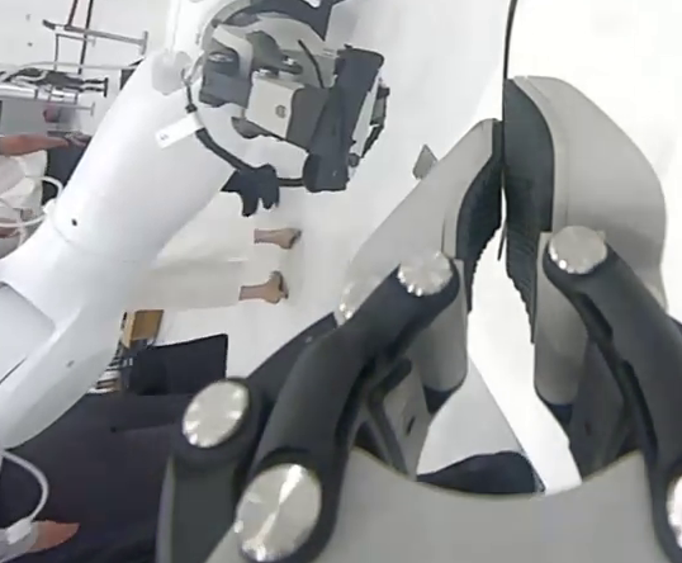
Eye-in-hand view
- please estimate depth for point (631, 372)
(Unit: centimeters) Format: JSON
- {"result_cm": 6.9}
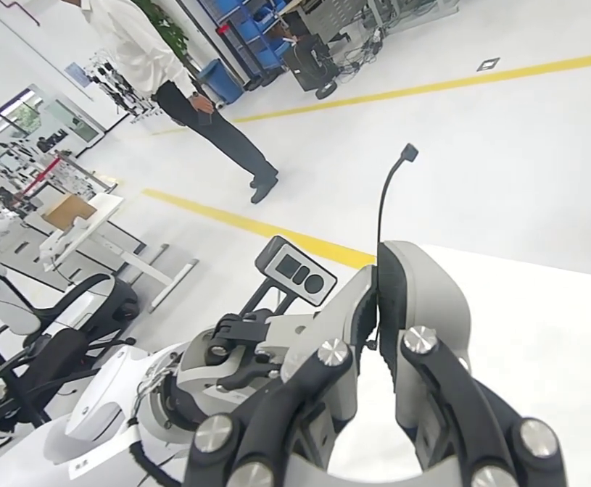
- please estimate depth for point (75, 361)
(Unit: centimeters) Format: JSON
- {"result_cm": 206.4}
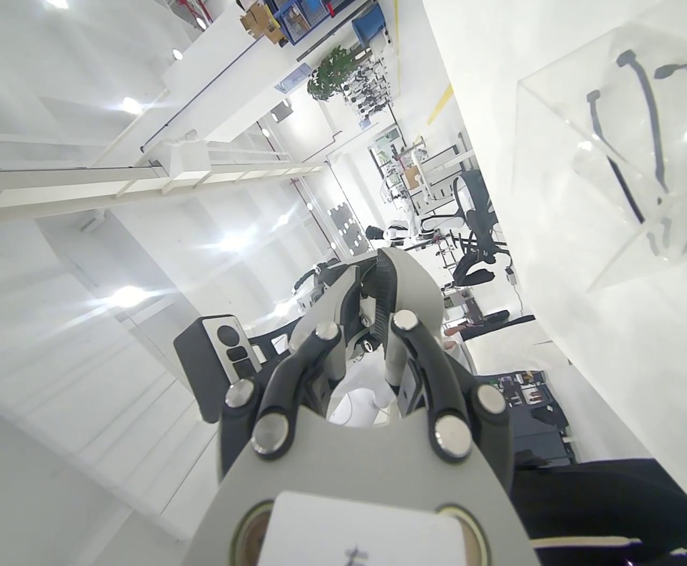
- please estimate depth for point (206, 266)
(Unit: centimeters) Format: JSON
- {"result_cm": 497.8}
